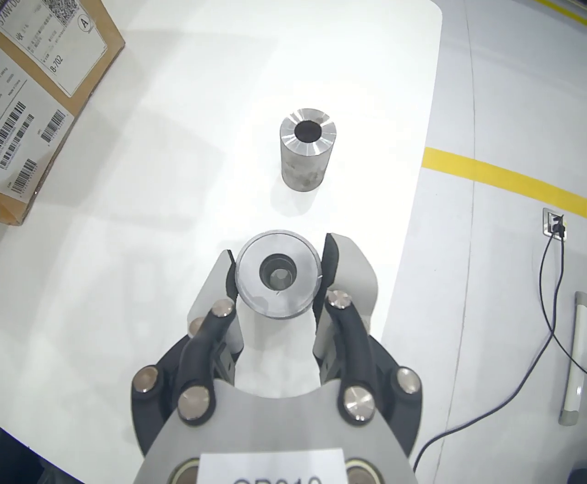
- If I poke the box @ (x=58, y=47) on its right side, will it slide toward the centre of the photo?
= no
- Scanning sideways across the image, starting from which edge, right or left, would the box @ (x=58, y=47) turn up later?
= right
